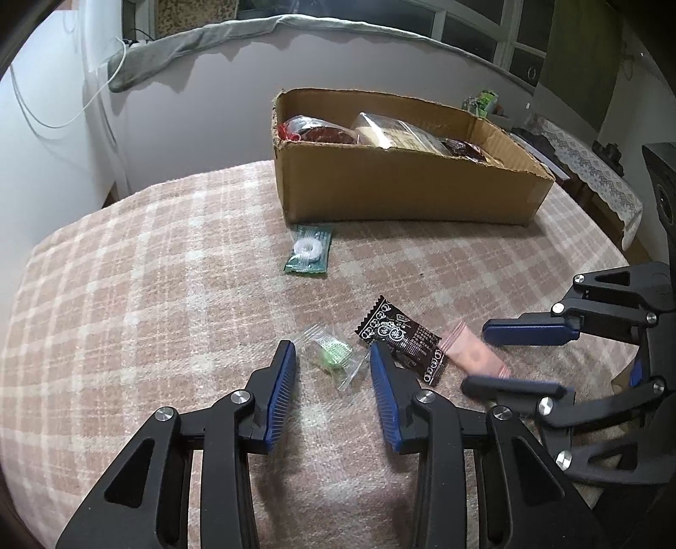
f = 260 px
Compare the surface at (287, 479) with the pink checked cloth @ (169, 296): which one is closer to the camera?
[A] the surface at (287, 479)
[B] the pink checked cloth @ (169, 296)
[A]
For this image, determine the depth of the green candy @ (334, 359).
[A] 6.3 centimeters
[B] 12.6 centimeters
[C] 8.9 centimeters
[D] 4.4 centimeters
[B]
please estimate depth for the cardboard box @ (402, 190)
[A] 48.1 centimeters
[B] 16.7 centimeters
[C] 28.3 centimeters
[B]
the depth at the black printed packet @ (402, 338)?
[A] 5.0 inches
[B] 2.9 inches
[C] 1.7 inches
[A]
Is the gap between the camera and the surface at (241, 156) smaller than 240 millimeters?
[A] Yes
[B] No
[B]
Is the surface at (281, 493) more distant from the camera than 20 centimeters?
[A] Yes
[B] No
[B]
